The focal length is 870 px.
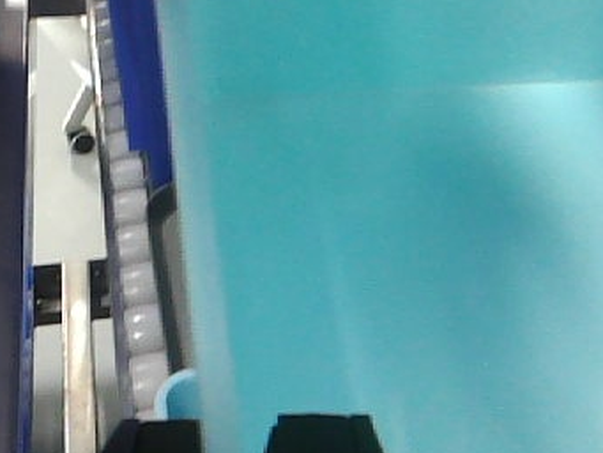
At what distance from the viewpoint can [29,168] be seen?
542mm

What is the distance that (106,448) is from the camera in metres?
0.10

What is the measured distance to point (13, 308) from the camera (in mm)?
451

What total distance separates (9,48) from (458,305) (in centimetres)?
53.0

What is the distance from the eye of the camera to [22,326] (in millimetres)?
449

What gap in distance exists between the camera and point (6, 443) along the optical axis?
1.284ft

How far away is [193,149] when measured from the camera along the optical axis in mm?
141

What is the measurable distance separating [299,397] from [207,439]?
0.11 metres

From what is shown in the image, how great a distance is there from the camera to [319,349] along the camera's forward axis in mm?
217

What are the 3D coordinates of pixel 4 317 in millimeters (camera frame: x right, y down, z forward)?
(-155, 48, 446)

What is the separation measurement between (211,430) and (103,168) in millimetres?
541

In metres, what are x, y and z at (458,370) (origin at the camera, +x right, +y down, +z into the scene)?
(0.037, 0.034, 0.210)

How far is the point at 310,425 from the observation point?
10.9cm

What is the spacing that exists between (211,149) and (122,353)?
0.28m

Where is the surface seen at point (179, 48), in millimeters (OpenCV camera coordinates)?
(-21, -30, 147)

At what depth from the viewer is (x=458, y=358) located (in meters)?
0.21
